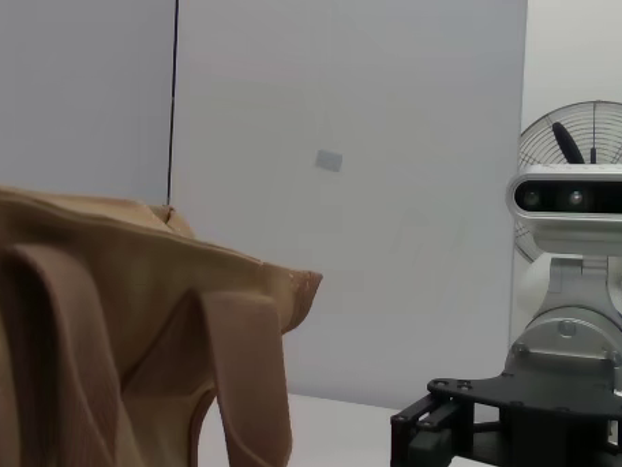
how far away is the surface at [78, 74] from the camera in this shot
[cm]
approx. 82.4 cm
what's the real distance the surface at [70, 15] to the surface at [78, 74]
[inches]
approx. 2.3 in
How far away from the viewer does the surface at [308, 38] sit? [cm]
approx. 95.5 cm
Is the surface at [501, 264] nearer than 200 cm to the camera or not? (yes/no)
yes
